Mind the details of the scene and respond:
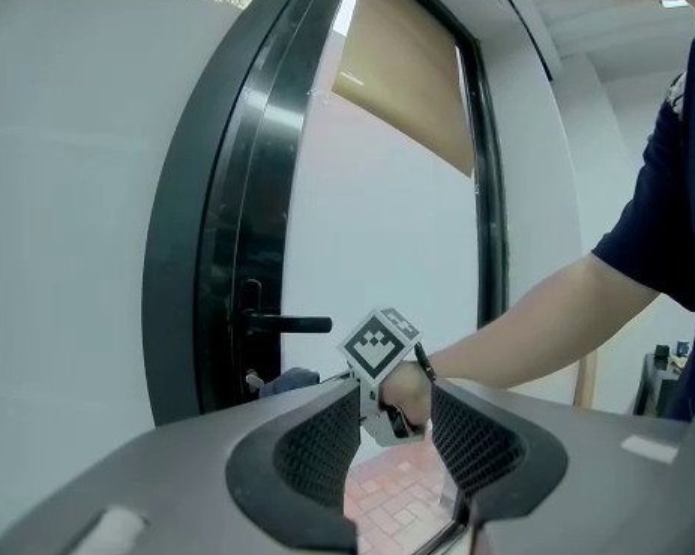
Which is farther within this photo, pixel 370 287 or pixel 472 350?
pixel 370 287

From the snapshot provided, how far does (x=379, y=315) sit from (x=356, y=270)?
0.212 metres

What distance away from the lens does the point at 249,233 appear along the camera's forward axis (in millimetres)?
336

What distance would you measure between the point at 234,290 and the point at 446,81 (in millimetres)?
953

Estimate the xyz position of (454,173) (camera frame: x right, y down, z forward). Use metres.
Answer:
(0.342, -0.352, 0.655)

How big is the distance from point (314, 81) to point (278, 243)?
36.0 cm

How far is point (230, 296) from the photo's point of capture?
1.013 feet

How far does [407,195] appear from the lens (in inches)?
21.16

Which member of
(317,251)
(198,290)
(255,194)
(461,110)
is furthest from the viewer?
(461,110)

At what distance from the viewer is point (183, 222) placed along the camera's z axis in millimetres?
253

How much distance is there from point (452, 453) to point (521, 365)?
0.184m

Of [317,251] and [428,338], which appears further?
[428,338]

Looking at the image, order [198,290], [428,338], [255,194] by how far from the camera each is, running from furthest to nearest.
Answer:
[428,338], [255,194], [198,290]

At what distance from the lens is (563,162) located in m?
0.552

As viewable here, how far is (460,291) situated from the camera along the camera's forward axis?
0.660 meters

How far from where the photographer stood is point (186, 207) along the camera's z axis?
25.5cm

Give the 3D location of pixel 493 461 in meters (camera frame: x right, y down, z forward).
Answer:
(0.049, 0.067, 0.057)

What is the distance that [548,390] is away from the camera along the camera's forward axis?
0.587 meters

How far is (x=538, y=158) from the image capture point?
0.624 meters

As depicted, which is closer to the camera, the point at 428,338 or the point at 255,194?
the point at 255,194

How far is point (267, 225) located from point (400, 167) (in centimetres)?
36.2

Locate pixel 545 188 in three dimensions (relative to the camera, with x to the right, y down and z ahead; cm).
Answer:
(72.2, -34.4, 61.3)

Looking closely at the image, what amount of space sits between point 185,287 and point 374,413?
0.270m
